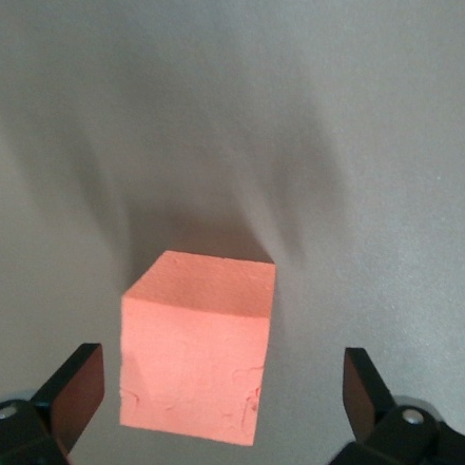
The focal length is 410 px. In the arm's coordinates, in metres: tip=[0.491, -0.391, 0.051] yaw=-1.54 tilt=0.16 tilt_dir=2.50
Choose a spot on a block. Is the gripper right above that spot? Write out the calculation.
Block: pixel (196, 348)
Where the gripper would land: (224, 370)
Gap right in the picture ≈ -0.011 m
Gap up in the picture ≈ 0.011 m
Picture right, in the arm's axes = (cos(yaw), sin(yaw)) = (cos(-1.54), sin(-1.54)) = (0.031, -1.000)
Picture up, in the arm's axes = (-sin(yaw), cos(yaw)) = (1.000, 0.031)
Move = gap right × picture right + gap up × picture up = -0.011 × (0.031, -1.000) + 0.011 × (1.000, 0.031) = (0.011, 0.011) m
New position = tip + move = (0.491, -0.391) + (0.011, 0.011) = (0.502, -0.380) m
Length of the move = √(0.011² + 0.011²) = 0.016 m
Lined up (within 0.02 m)? 0.016 < 0.02, so yes
